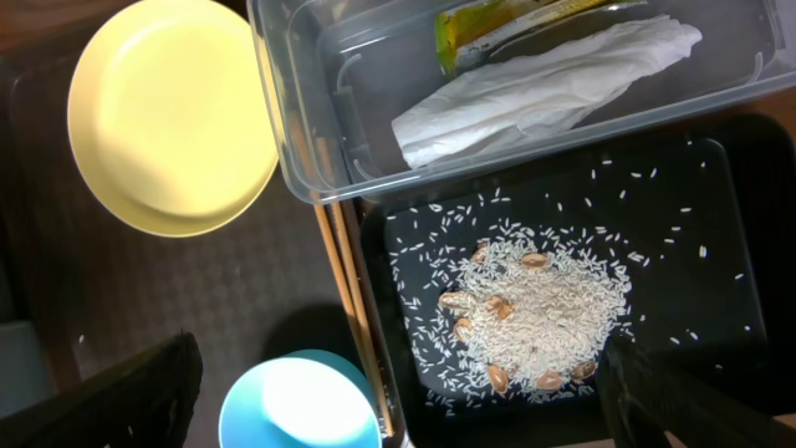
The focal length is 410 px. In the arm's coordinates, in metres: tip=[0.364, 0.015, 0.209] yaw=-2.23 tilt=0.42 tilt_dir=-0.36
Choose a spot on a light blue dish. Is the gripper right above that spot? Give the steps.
Light blue dish: at (300, 400)
Going straight down, the gripper lands at: (432, 260)
Offset right in the image ~ -0.106 m
Offset up in the image ~ -0.118 m
Image right, in the arm's axes = (cos(yaw), sin(yaw)) = (cos(-2.23), sin(-2.23)) = (-0.612, -0.790)
Image up, in the arm's axes = (-sin(yaw), cos(yaw)) = (0.790, -0.612)
Move = offset right * image right + offset up * image up = -0.106 * (-0.612, -0.790) + (-0.118) * (0.790, -0.612) = (-0.028, 0.156) m
New position = tip + move = (0.364, 0.015) + (-0.028, 0.156) = (0.336, 0.171) m
Length of the move = sqrt((-0.028)**2 + 0.156**2) = 0.158 m
Lined up (within 0.02 m)? 0.158 >= 0.02, so no
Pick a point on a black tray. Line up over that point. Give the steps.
Black tray: at (689, 294)
Going straight down, the gripper lands at: (432, 260)
Offset right in the image ~ 0.183 m
Offset up in the image ~ -0.020 m
Image right, in the arm's axes = (cos(yaw), sin(yaw)) = (cos(-2.23), sin(-2.23)) = (-0.612, -0.790)
Image up, in the arm's axes = (-sin(yaw), cos(yaw)) = (0.790, -0.612)
Move = offset right * image right + offset up * image up = 0.183 * (-0.612, -0.790) + (-0.020) * (0.790, -0.612) = (-0.128, -0.132) m
New position = tip + move = (0.364, 0.015) + (-0.128, -0.132) = (0.236, -0.117) m
Length of the move = sqrt((-0.128)**2 + (-0.132)**2) = 0.184 m
Lined up before the move (within 0.02 m)? 0.184 >= 0.02, so no
